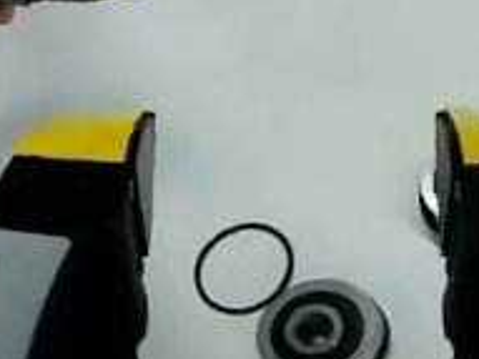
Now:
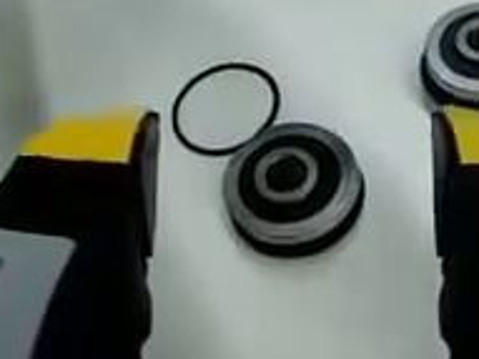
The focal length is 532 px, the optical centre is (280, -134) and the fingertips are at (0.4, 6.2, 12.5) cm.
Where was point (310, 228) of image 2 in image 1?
out of view
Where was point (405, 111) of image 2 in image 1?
[411, 242]
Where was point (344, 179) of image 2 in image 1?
[368, 326]
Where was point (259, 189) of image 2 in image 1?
[291, 344]
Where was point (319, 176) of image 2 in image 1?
[345, 327]
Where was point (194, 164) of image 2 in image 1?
[225, 324]
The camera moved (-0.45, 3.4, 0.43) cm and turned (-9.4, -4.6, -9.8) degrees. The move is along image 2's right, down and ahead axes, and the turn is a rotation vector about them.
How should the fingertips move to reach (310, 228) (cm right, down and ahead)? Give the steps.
In image 1: out of view, so can't triangulate
Depth ≈ 12.1 cm
Right of the camera ≈ 0.8 cm
Down from the camera ≈ 9.9 cm
From the fingertips = (right, down, depth) - fingertips = (0.8, 9.9, 12.1) - (0.4, 6.2, 12.5) = (0.4, 3.7, -0.4) cm
Would closing now pinch that exact spot? no
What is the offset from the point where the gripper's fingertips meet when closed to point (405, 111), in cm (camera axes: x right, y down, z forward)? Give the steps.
In image 1: (411, 242)
Lens distortion: too large to triangulate
Depth ≈ 16.7 cm
Right of the camera ≈ 4.3 cm
Down from the camera ≈ 8.5 cm
From the fingertips = (right, down, depth) - fingertips = (4.3, 8.5, 16.7) - (0.4, 6.2, 12.5) = (3.9, 2.3, 4.2) cm
Would closing now pinch that exact spot? no
